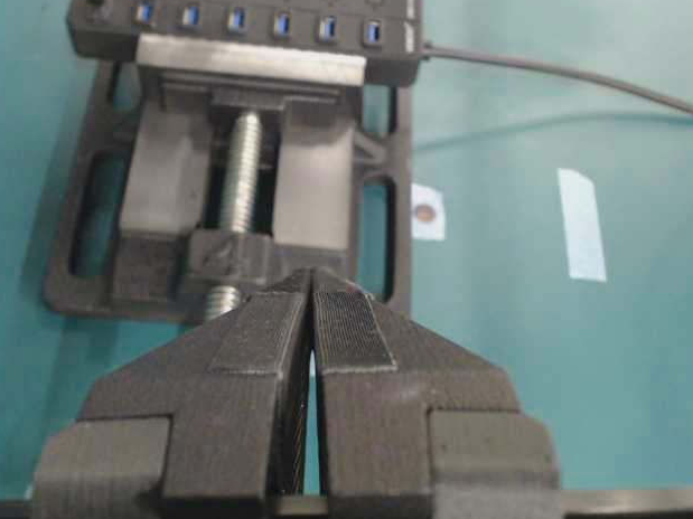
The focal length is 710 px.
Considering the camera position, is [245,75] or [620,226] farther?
[620,226]

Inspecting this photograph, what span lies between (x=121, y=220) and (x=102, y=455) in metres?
0.22

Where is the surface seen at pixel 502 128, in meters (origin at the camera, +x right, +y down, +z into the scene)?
(0.081, -0.069, 0.373)

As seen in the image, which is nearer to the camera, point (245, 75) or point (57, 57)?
point (245, 75)

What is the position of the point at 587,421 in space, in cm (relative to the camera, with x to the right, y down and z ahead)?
(10.4, 7.0, 30.9)

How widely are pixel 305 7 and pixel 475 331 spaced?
163 millimetres

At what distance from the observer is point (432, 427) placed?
81 mm

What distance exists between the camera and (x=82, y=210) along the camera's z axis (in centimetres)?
31.5

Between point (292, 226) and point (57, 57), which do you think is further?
point (57, 57)

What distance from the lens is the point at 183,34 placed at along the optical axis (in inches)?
11.78

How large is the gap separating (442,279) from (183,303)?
0.12 meters

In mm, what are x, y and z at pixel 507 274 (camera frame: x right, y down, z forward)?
(76, 7, 336)

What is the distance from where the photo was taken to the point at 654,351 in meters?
0.33

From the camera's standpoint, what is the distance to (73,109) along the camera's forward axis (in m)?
0.35

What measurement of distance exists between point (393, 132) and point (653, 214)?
137 mm

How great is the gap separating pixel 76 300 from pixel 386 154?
6.16 inches

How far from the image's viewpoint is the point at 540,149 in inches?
14.54

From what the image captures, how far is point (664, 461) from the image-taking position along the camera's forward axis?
1.002 ft

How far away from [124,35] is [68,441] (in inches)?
9.99

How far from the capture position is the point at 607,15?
1.370 feet

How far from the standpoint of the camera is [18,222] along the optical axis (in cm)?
31.7
